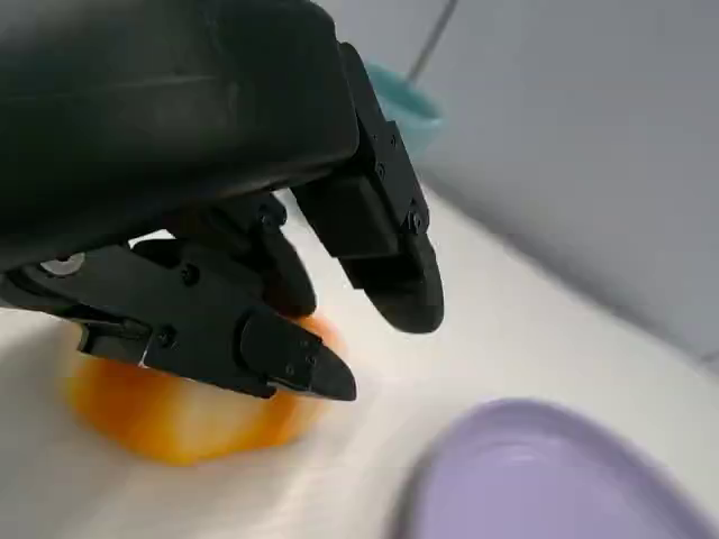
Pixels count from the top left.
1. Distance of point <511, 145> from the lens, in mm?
446
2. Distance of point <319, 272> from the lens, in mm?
292
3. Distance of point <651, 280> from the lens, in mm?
442
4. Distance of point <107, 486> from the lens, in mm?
153
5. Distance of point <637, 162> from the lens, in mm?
400
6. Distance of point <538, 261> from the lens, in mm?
482
